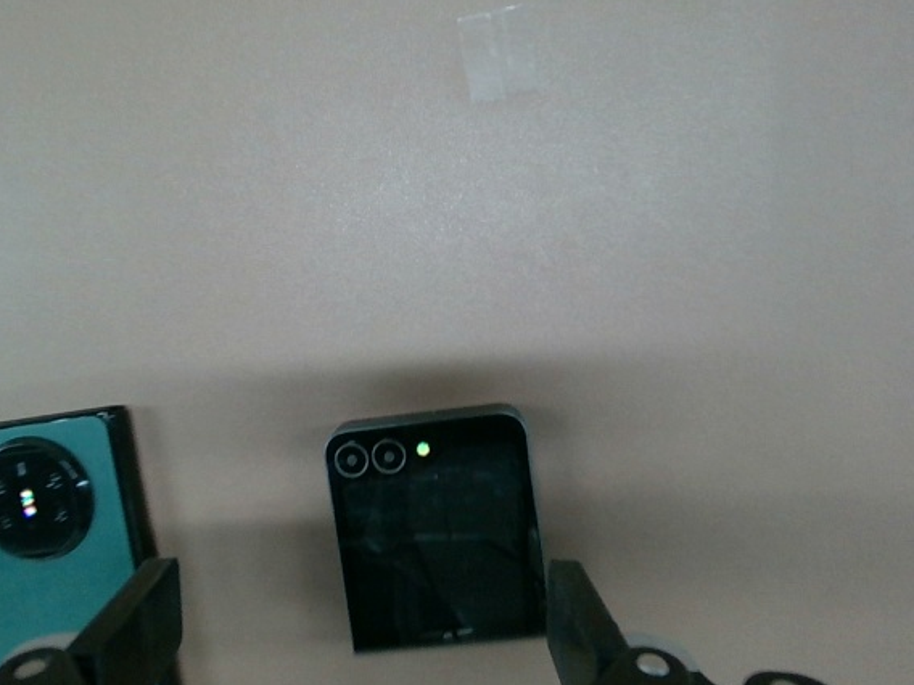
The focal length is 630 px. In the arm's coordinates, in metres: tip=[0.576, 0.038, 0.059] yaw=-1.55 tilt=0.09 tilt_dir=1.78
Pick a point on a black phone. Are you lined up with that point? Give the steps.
Black phone: at (433, 499)
Where the gripper would land: (388, 500)
Error right in the image ≈ 0.016 m
Error up in the image ≈ 0.000 m
Image right, in the arm's axes = (cos(yaw), sin(yaw)) = (cos(-1.55), sin(-1.55)) = (0.021, -1.000)
Image up, in the arm's axes = (-sin(yaw), cos(yaw)) = (1.000, 0.021)
Move = error right · image right + error up · image up = 0.016 · (0.021, -1.000) + 0.000 · (1.000, 0.021) = (0.000, -0.016) m
New position = tip + move = (0.576, 0.038) + (0.000, -0.016) = (0.576, 0.022) m
Length of the move = √(0.000² + (-0.016)²) = 0.016 m
Lined up (within 0.02 m)? 0.016 < 0.02, so yes
